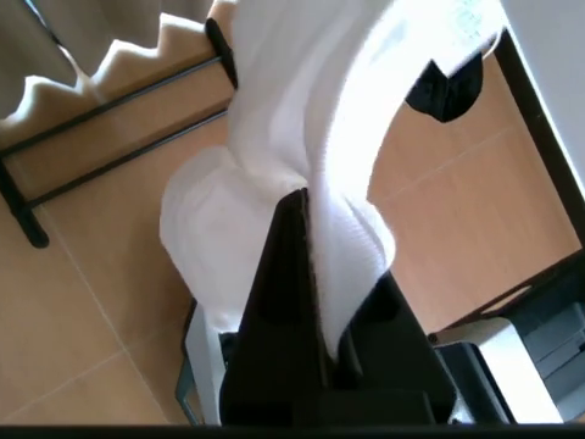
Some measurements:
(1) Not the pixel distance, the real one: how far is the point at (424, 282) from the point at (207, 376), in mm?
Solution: Around 847 millimeters, point to point.
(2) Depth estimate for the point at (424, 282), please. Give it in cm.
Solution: Somewhere near 145.3 centimeters.
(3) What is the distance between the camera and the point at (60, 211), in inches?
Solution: I'd say 45.7 inches.
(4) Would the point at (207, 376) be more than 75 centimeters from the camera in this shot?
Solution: Yes
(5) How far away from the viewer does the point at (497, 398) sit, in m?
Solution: Close to 0.392 meters.
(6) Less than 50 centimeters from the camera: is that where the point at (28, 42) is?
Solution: No
